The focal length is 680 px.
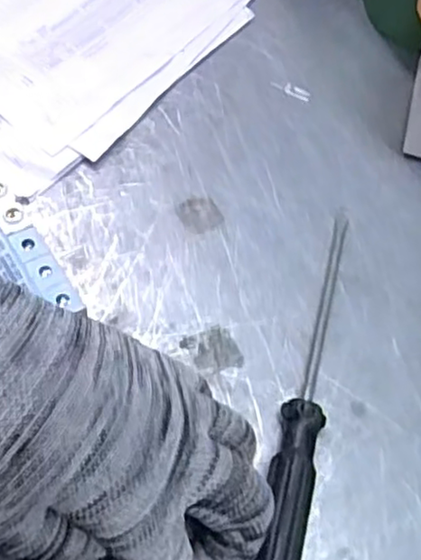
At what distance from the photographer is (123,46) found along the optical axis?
1.418 feet

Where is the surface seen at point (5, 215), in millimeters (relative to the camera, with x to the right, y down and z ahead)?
(-103, -33, 336)

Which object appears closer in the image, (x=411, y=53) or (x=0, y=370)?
(x=0, y=370)

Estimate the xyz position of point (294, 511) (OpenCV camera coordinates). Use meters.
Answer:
(0.036, 0.099, 0.317)

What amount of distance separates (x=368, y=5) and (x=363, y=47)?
0.03 meters

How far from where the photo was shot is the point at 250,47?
0.45m

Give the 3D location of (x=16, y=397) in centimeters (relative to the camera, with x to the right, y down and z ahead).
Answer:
(-5.9, 3.5, 21.0)

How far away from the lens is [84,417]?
8.41 inches

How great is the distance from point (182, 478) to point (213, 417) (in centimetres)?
3.1

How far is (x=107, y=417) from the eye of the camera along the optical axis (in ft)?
0.71

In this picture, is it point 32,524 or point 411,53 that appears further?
point 411,53

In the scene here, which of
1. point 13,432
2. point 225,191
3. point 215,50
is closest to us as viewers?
point 13,432

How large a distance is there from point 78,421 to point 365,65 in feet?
1.12

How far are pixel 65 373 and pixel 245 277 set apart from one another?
17.9 centimetres

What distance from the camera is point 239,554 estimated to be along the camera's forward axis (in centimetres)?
25.2

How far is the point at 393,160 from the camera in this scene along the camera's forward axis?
0.42 m

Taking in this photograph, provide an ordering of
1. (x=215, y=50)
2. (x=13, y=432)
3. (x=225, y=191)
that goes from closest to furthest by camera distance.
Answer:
(x=13, y=432)
(x=225, y=191)
(x=215, y=50)

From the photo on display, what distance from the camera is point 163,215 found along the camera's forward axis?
0.39 m

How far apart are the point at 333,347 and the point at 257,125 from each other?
14.6 cm

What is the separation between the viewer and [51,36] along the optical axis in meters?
0.43

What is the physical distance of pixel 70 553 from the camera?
0.23 meters

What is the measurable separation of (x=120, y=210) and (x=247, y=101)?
0.11m

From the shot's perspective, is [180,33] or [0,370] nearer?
[0,370]
